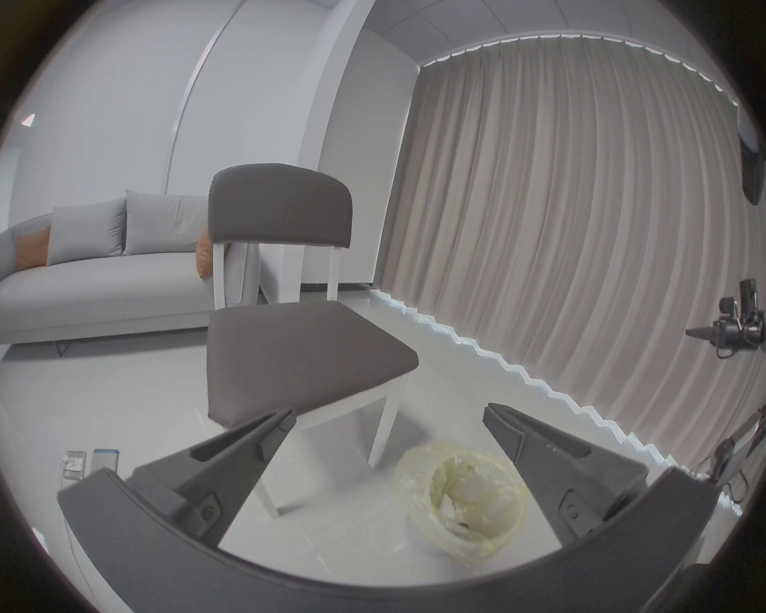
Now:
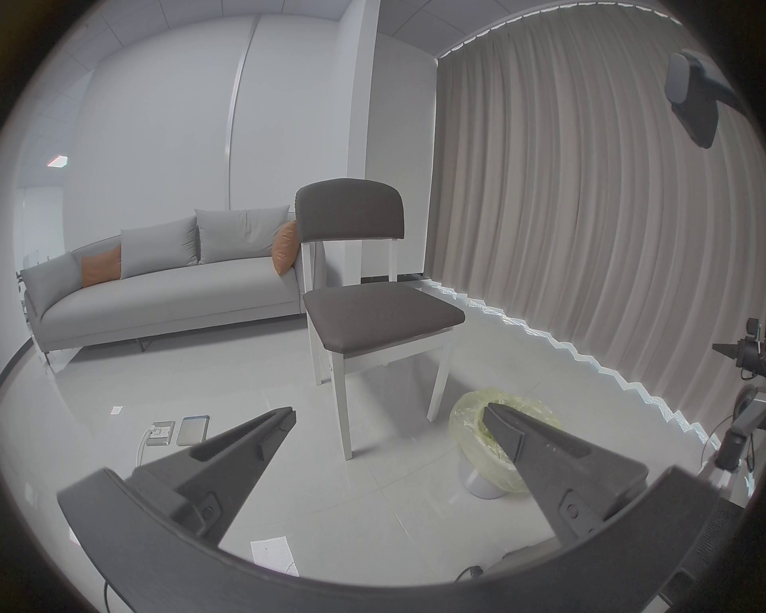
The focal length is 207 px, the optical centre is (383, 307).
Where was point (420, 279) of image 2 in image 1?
[369, 289]
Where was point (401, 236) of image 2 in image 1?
[346, 244]
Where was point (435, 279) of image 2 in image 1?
[384, 290]
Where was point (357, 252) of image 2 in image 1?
[298, 254]
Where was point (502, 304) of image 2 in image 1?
[453, 321]
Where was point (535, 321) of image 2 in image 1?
[487, 341]
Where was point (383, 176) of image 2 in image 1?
[341, 176]
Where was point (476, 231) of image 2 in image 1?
[431, 244]
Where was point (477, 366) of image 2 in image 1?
[426, 394]
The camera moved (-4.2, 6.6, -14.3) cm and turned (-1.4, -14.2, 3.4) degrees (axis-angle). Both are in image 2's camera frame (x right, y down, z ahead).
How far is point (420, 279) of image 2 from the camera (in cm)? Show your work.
Match in image 1: (369, 289)
Lens distortion: small
Without the rotation = (369, 289) rotated by (1.4, 14.2, -3.4) degrees = (420, 283)
Shift in y = 283 − 279 = 4 px, too small to triangulate
Depth ≈ 251.9 cm
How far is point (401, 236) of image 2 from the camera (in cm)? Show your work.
Match in image 1: (346, 244)
Lens distortion: small
Without the rotation = (346, 244) rotated by (1.4, 14.2, -3.4) degrees = (394, 240)
Shift in x = 394 − 401 = -7 px, too small to triangulate
Depth ≈ 76.5 cm
